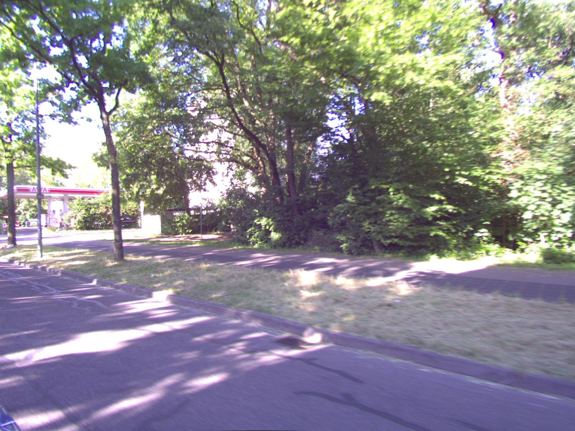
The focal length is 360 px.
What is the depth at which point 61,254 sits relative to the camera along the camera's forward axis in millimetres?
14400

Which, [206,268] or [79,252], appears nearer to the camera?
[206,268]

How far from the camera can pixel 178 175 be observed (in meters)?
28.2

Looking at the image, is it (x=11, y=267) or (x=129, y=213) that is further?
(x=129, y=213)

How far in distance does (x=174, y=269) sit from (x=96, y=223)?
31.6 metres

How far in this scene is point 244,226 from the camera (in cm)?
1853

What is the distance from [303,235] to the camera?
610 inches

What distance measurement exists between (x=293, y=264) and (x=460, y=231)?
6.93 metres

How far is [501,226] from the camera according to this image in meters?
14.0

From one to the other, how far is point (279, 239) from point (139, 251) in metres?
6.18

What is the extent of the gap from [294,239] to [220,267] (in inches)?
267

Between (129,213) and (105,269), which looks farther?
(129,213)

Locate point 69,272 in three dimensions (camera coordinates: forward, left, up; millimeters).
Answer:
(10088, 6383, -1612)

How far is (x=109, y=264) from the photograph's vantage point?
10.8 m

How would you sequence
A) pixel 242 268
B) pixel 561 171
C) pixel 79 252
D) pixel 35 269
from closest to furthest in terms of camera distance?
1. pixel 242 268
2. pixel 561 171
3. pixel 35 269
4. pixel 79 252

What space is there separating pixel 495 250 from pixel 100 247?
17.2m

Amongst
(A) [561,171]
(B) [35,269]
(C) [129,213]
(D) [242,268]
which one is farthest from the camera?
(C) [129,213]

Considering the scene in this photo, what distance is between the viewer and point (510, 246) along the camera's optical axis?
1357 cm

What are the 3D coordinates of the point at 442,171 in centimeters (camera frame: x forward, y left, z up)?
(1182, -491, 138)

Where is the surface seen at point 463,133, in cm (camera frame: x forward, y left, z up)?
(1123, -528, 241)

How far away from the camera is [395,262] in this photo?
10.1 meters

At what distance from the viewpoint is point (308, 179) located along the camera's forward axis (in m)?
20.6

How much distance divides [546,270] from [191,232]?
2249 cm
